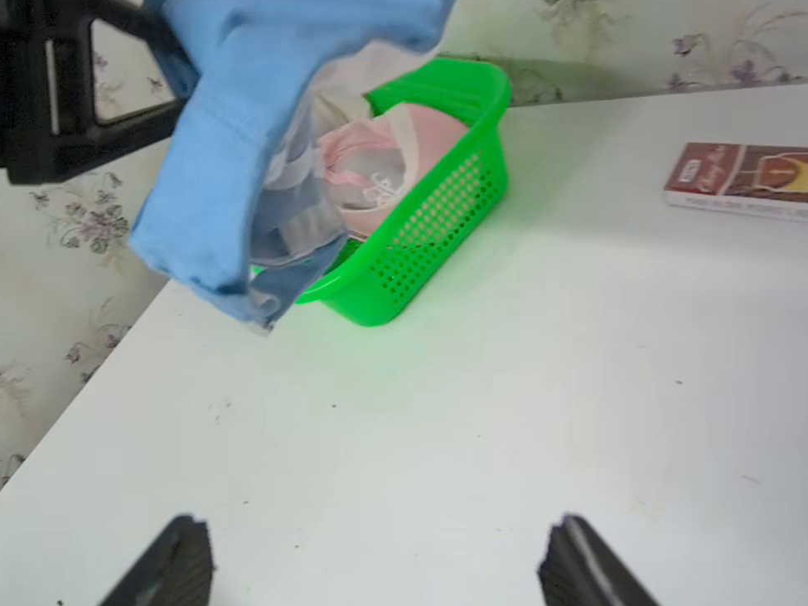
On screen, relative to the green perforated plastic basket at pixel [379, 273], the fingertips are lower.
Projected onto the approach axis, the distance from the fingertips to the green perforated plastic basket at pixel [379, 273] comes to 32.9cm.
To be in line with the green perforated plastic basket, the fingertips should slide 0.8cm to the right.
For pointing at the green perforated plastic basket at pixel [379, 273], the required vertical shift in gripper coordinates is down.
